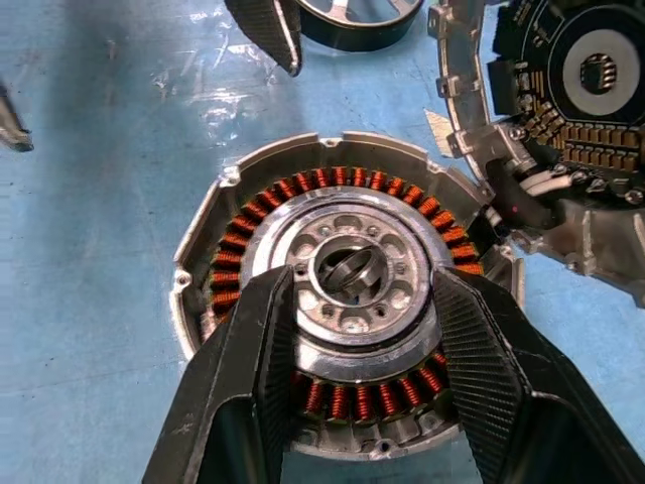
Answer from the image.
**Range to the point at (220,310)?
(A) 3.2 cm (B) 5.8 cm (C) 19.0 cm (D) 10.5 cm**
D

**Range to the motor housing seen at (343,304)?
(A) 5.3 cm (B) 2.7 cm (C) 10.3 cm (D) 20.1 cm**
C

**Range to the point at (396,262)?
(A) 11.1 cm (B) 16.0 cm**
A

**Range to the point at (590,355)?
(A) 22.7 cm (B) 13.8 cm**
B

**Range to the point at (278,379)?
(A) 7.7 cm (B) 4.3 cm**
A

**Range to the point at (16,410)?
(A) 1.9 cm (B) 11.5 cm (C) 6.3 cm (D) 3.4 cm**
B

